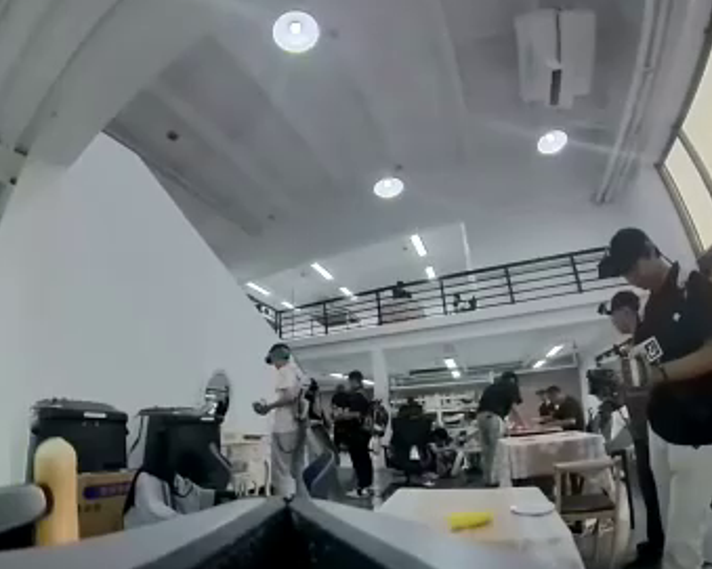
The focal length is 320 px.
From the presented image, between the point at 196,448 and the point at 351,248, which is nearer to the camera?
the point at 196,448

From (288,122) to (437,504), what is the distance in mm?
6103

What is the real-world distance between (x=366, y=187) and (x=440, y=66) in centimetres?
296.7

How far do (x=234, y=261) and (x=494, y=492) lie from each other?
346.43 inches

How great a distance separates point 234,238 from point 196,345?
5.80 m

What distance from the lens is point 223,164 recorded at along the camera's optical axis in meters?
6.20

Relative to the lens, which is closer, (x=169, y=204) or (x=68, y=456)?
(x=68, y=456)

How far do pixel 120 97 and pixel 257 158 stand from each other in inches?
212.98

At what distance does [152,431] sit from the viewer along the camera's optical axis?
1.85 meters

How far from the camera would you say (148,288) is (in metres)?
2.59

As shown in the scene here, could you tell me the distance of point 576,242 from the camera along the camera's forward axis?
19.675 feet

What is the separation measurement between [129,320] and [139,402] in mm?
728

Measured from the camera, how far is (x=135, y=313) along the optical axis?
7.745 ft

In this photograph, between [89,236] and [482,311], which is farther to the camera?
[482,311]

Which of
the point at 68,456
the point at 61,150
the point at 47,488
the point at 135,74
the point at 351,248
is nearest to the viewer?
the point at 47,488

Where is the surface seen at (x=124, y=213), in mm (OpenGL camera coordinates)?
(-2143, 776, -2551)

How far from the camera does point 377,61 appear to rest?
4.65 metres

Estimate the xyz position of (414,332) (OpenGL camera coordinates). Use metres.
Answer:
(1.133, -0.898, -6.072)

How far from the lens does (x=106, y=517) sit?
1.00m

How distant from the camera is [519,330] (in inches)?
221.35

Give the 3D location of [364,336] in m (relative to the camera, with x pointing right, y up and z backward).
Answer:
(0.183, -1.037, -6.322)

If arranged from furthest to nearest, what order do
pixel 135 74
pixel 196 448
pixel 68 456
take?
pixel 196 448
pixel 135 74
pixel 68 456

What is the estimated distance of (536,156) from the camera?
6.11 metres
